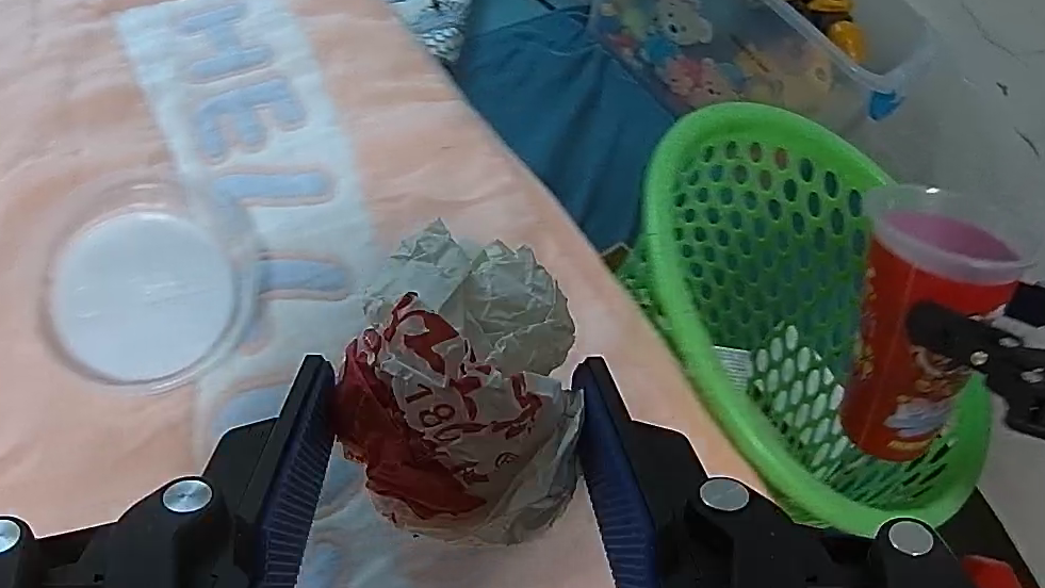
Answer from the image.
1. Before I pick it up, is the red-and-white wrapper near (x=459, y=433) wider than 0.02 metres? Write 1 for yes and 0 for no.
1
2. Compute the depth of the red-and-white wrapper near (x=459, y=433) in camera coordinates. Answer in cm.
10.1 centimetres or so.
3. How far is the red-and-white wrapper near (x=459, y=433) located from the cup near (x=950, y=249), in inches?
9.4 inches or so.
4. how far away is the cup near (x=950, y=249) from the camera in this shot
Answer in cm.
Estimated at 21.7 centimetres.
